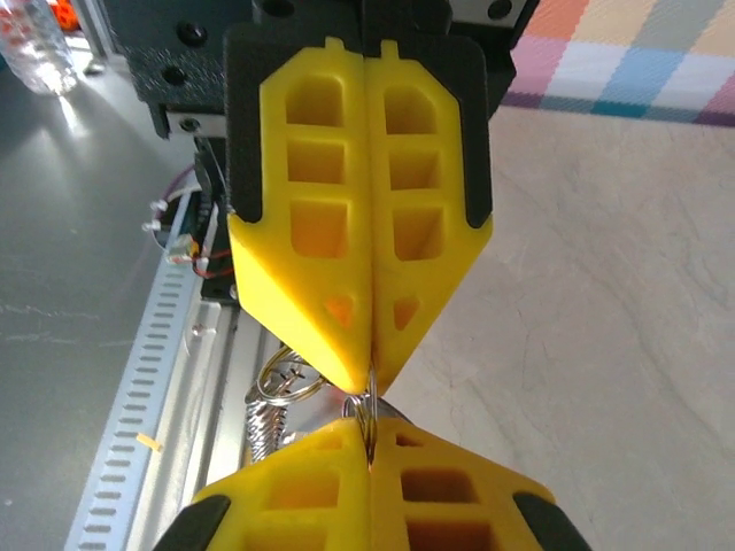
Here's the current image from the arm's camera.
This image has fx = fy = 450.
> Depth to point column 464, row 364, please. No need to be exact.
About 17 inches.
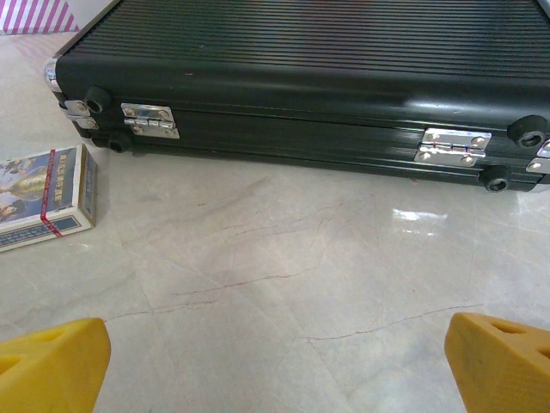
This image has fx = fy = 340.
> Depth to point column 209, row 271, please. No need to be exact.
About 7 inches.
